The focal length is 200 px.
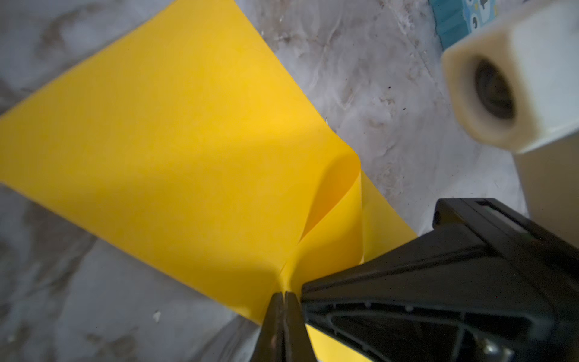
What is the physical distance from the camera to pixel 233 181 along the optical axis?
89 millimetres

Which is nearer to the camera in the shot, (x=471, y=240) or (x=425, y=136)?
(x=471, y=240)

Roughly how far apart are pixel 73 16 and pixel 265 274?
0.362 ft

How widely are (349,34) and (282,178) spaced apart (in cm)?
9.3

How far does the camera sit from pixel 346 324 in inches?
3.77

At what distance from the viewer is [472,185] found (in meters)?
0.206

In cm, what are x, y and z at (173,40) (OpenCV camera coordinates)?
(-4.2, -5.3, 7.6)

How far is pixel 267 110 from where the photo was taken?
9.6 cm

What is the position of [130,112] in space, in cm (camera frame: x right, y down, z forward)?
(-5.4, -2.5, 7.0)

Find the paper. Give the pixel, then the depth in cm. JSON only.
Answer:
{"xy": [188, 141], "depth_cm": 7.9}

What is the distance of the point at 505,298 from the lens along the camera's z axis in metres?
0.061

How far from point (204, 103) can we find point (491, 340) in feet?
0.413

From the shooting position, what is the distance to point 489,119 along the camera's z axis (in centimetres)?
6.4

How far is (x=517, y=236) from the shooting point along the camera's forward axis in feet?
0.264

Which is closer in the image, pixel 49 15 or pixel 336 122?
pixel 49 15

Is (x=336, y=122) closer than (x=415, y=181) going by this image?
Yes

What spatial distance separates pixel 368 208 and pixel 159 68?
0.127m

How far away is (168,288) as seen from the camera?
7.8cm
